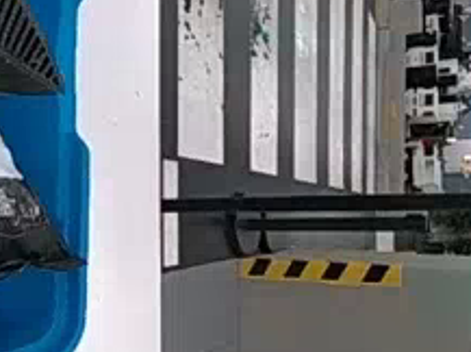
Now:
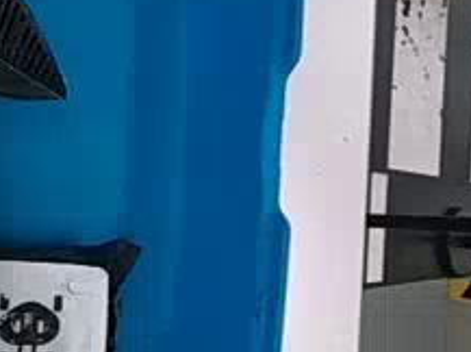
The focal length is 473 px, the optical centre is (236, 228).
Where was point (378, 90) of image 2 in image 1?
[166, 80]
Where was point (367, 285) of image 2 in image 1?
[165, 268]
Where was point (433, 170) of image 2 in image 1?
[217, 158]
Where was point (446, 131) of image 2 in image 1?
[227, 123]
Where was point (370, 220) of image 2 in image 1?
[164, 204]
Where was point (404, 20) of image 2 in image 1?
[186, 16]
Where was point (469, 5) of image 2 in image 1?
[241, 11]
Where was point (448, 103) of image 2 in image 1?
[227, 97]
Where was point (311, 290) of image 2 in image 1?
[112, 238]
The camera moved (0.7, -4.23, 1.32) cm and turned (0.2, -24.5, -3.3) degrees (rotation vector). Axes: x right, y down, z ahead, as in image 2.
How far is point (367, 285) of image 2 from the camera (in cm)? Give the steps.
Match in image 1: (165, 268)
Lens distortion: small
Without the rotation = (165, 268) rotated by (-0.2, 24.5, 3.3) degrees = (369, 273)
Parallax in y = 273 - 285 = -12 px
Pixels from centre = 273 - 228 = 45 px
Depth = (focal length * move down - pixels from centre * move ahead) / parallax = (473 * (-4.23) - 45 * 1.32) / (-12) = (-2000.79 - 59.4) / (-12) = -2060.19 / (-12) = 171.7 cm
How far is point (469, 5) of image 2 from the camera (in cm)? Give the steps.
Match in image 1: (241, 11)
Lens distortion: small
Without the rotation = (241, 11) rotated by (-0.2, 24.5, 3.3) degrees = (472, -4)
Parallax in y = -4 - 5 = -9 px, too small to triangulate
Depth ≈ 215.1 cm
